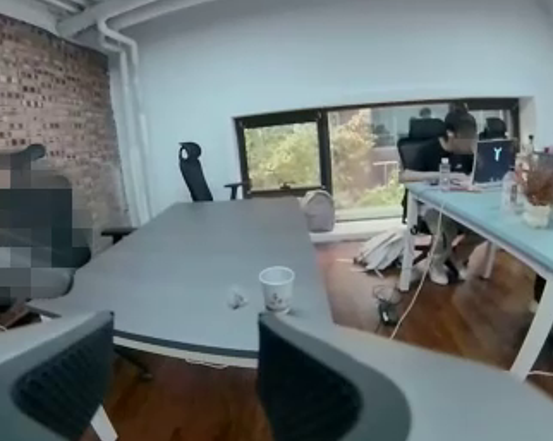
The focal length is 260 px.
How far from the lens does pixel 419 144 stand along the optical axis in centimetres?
184.2

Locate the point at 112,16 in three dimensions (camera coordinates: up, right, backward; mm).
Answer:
(1669, -1207, -1412)

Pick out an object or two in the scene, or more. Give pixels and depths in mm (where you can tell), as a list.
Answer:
- pale-blue desk (510, 230)
- cup (279, 290): 537 mm

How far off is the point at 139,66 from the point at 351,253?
9.191 ft

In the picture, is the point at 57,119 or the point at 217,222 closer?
the point at 217,222

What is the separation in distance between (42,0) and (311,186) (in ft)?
10.02

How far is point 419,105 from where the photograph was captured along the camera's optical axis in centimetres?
261.3

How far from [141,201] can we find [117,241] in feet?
4.32

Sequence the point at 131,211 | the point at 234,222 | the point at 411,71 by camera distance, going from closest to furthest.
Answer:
the point at 234,222, the point at 411,71, the point at 131,211

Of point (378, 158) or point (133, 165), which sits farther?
point (378, 158)

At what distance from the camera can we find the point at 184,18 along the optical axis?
2015mm

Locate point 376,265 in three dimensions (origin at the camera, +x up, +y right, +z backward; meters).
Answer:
(-0.351, 0.794, -2.128)

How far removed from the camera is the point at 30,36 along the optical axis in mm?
1053

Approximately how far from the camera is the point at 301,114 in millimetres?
2549

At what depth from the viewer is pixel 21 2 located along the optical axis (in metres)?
0.87

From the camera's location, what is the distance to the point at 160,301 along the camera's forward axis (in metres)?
0.60

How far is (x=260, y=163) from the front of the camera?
2.70 meters

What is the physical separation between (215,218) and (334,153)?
1854 mm
